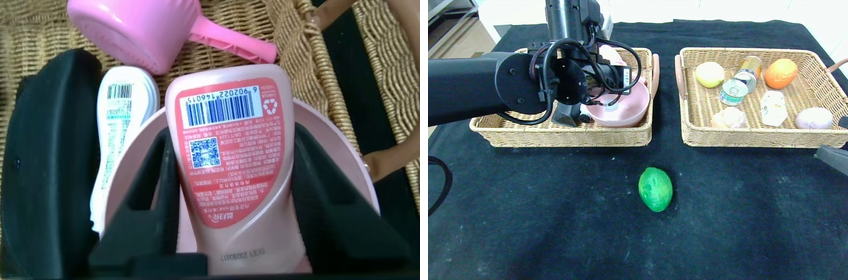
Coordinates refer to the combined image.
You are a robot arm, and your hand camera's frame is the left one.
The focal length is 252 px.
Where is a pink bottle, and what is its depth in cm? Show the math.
Position in the image: (233, 194)
Opposite edges: (181, 176), (293, 166)
Span in the image = √((293 - 181)² + (176 - 166)²) = 112 px
True span ≈ 4.5 cm
Depth = focal length · true span / span in the image = 252 · 4.5 / 112 = 10.1 cm
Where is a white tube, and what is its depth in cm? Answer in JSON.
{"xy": [121, 133], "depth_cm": 18.4}
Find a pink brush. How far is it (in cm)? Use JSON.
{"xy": [144, 35], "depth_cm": 16.8}
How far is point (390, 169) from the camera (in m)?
0.138
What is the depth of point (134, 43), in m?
0.172
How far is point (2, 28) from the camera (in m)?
0.242
